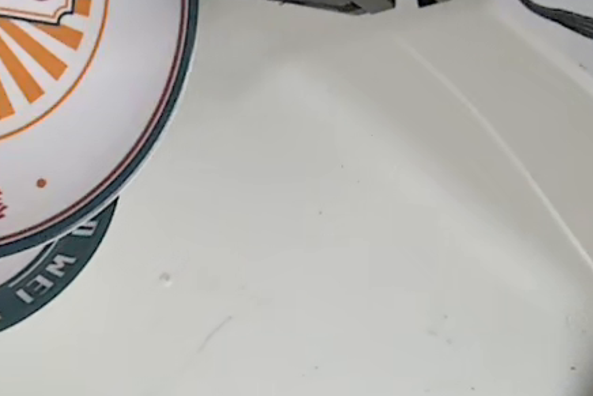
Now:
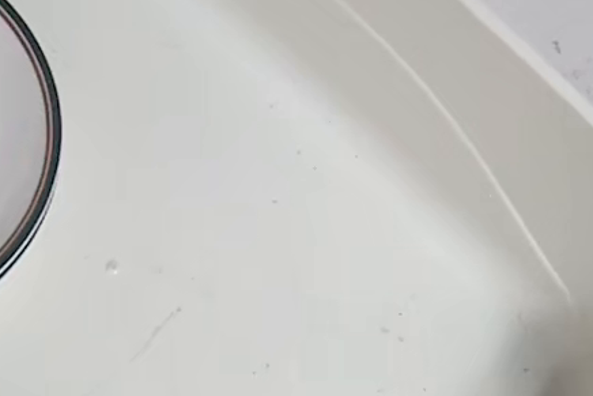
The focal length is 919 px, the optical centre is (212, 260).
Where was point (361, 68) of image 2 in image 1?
[399, 83]
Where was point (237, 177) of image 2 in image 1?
[283, 191]
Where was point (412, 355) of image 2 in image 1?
[459, 356]
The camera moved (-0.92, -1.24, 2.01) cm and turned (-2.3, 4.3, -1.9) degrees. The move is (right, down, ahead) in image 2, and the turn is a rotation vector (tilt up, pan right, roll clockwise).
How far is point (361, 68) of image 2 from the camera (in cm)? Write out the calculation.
Same point in image 1: (399, 83)
Lens distortion: small, but non-square pixels can throw off triangulation
Depth by eye ~ 44.3 cm
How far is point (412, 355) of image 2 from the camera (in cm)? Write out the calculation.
Same point in image 1: (459, 356)
Lens distortion: small, but non-square pixels can throw off triangulation
Depth by eye ~ 41.9 cm
